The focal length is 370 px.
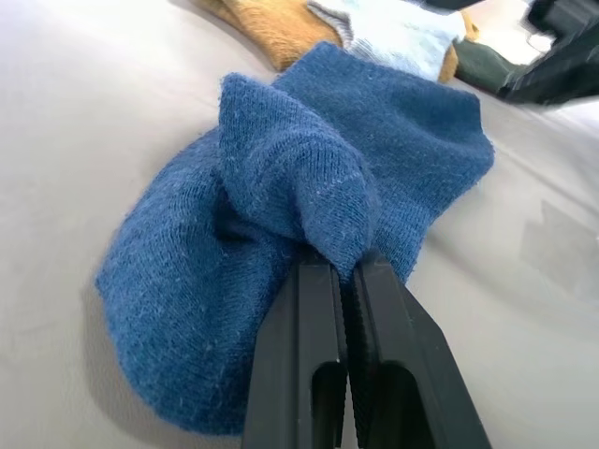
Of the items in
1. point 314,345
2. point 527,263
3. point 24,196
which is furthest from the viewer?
point 527,263

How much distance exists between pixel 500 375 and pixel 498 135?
0.13 metres

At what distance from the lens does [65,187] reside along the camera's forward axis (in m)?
0.10

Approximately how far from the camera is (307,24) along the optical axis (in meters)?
0.19

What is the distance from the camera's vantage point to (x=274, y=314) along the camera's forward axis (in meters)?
0.07

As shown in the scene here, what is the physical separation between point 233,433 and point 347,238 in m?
0.04

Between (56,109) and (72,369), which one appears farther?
(56,109)

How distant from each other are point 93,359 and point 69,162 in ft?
0.19

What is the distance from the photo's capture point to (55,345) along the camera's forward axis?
0.242 feet

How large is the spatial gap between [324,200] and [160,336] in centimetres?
4.3

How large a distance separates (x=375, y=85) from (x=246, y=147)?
0.08 metres

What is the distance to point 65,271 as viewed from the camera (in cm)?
8.3

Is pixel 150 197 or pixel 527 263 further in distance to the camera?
pixel 527 263

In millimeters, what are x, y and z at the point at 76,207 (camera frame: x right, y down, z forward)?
(-57, -5, 93)

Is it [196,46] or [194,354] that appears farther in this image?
[196,46]

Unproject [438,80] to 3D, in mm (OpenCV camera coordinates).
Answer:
(77, -80, 203)

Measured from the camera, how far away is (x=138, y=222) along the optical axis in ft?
0.29

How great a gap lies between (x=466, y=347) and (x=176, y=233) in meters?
0.08

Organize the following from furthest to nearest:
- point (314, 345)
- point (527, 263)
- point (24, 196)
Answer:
point (527, 263)
point (24, 196)
point (314, 345)

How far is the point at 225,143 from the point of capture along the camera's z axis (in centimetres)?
9.6

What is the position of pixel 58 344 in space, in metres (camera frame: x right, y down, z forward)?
(-0.049, 0.024, 0.074)

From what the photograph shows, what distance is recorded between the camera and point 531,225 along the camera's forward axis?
149mm

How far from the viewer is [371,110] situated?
146 mm
